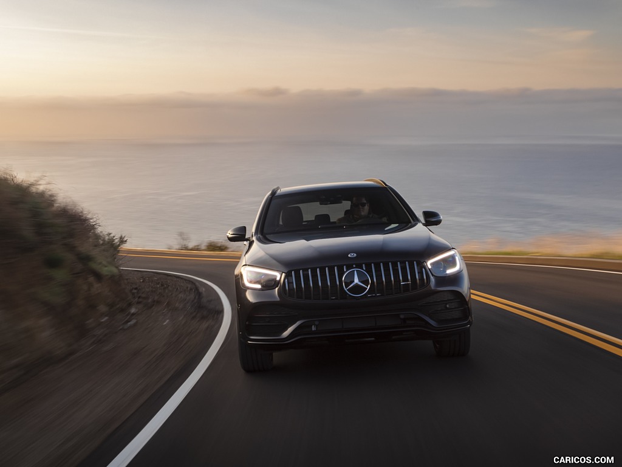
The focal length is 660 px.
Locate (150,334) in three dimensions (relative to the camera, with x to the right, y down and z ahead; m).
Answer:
(-2.20, 1.38, 9.07)

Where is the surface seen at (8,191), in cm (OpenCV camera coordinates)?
(-388, -54, 848)

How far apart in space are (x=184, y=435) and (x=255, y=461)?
28.4 inches

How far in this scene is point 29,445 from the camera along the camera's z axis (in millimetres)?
4480

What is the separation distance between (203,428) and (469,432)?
176 centimetres

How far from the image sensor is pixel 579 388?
5047 mm

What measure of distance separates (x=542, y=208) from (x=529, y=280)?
51539mm

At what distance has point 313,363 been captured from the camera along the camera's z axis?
632 centimetres

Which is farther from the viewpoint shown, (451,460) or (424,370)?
(424,370)

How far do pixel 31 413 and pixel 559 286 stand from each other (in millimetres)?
9218

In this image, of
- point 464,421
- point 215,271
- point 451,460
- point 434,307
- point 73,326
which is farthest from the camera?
point 215,271

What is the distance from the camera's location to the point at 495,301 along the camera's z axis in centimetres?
998

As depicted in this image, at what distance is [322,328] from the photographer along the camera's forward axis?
5.37m

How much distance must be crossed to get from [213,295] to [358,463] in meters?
10.5

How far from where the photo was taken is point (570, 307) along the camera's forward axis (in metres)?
9.15

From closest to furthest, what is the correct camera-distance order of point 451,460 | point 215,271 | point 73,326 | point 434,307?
point 451,460 < point 434,307 < point 73,326 < point 215,271

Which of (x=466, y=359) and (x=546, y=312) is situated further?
(x=546, y=312)

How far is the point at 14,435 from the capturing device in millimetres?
4723

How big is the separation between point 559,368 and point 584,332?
1.78 m

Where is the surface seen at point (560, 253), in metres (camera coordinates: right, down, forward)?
(7.65, 0.62, 20.25)

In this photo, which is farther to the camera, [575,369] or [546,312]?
[546,312]

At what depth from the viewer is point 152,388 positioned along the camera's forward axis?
5.78 metres

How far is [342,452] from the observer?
3904mm
